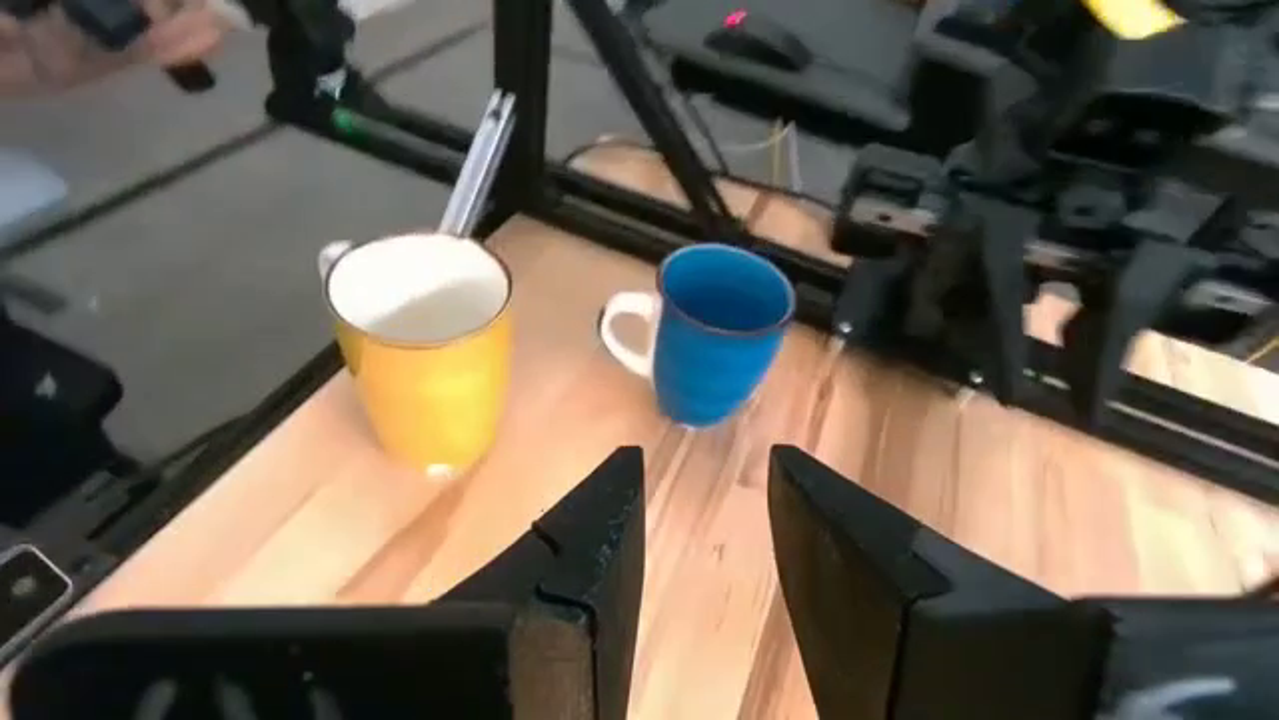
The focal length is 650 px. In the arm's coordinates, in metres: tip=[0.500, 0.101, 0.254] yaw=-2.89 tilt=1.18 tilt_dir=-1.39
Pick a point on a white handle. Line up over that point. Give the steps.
White handle: at (628, 303)
Going straight down, the gripper lands: below the picture
Gap right in the picture ~ 0.004 m
Gap up in the picture ~ 0.259 m
Picture right, in the arm's axes = (cos(yaw), sin(yaw)) = (cos(-2.89), sin(-2.89)) = (-0.969, -0.249)
Picture up, in the arm's axes = (-sin(yaw), cos(yaw)) = (0.249, -0.969)
Move = gap right * picture right + gap up * picture up = 0.004 * (-0.969, -0.249) + 0.259 * (0.249, -0.969) = (0.061, -0.252) m
Target = tip + move = (0.500, 0.101) + (0.061, -0.252) = (0.561, -0.151) m
Distance to move = sqrt(0.061**2 + (-0.252)**2) = 0.259 m
Lined up already (within 0.02 m)? 0.259 >= 0.02, so no
